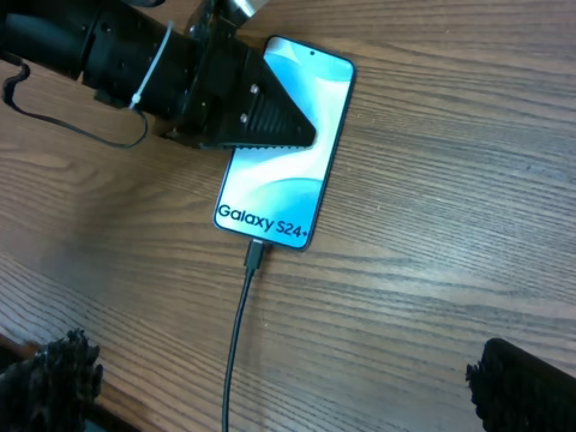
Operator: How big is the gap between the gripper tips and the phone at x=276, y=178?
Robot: 0.223 m
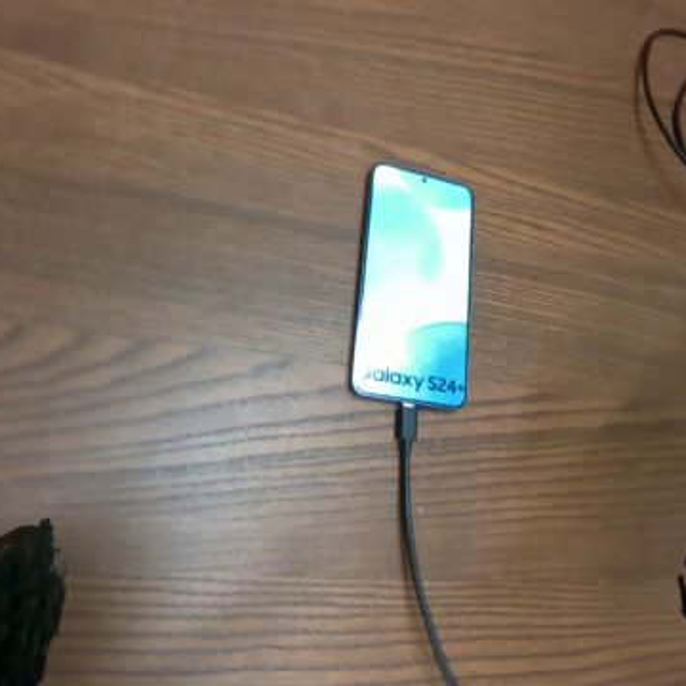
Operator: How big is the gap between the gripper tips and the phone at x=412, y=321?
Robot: 0.299 m
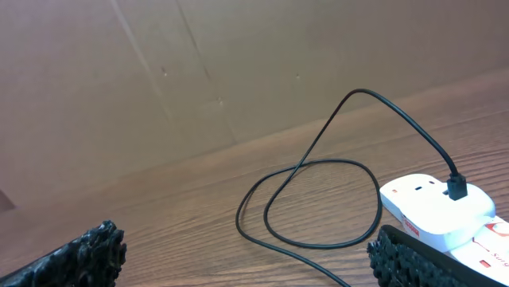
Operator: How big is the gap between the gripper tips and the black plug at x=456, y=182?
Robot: 0.219 m
